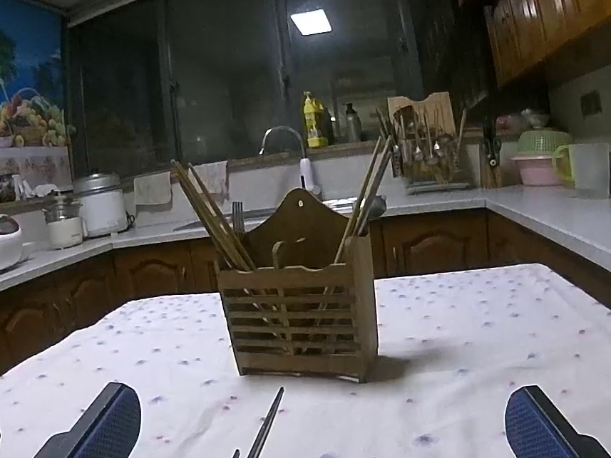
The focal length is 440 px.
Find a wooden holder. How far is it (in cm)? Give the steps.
Pixel: (296, 318)
Edge pixels: (227, 323), (375, 307)
Span in the image = √((375 − 227)² + (323 − 307)²) = 149 px
Physical span ≈ 15.1 cm
Depth = focal length × physical span ÷ span in the image = 440 × 15.1 ÷ 149 = 44.6 cm
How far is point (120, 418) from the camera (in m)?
0.09
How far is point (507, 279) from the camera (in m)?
0.65
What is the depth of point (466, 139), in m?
1.76
